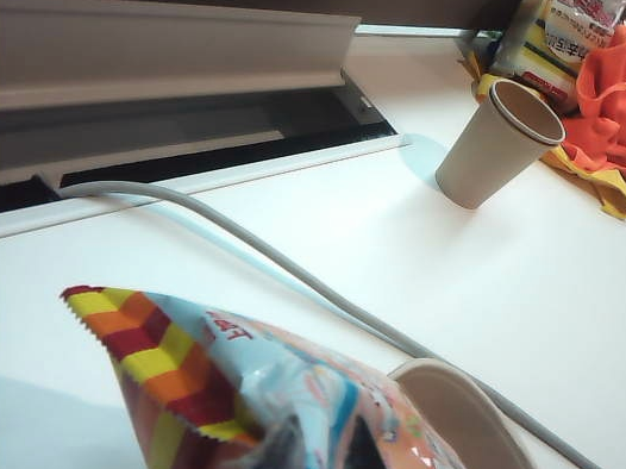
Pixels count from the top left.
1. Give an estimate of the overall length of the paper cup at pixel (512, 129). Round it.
0.12 meters
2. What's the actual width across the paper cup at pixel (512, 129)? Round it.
0.06 meters
